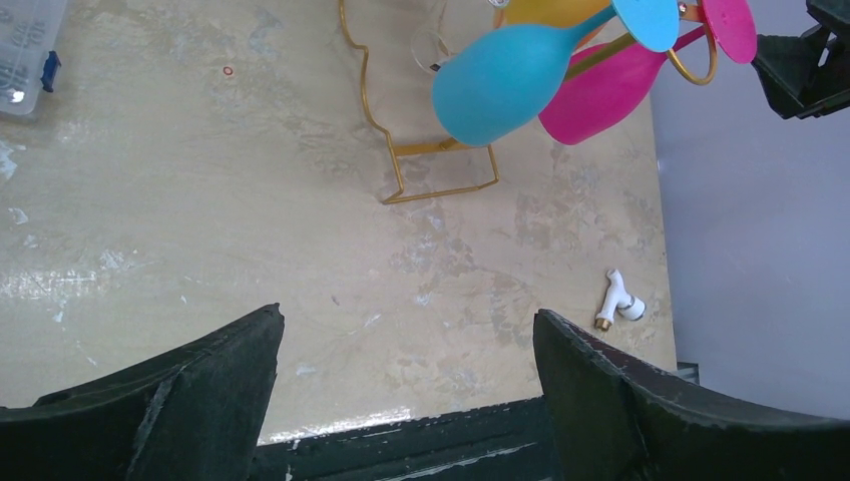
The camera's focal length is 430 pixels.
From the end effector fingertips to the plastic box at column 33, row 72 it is 40.3 cm.
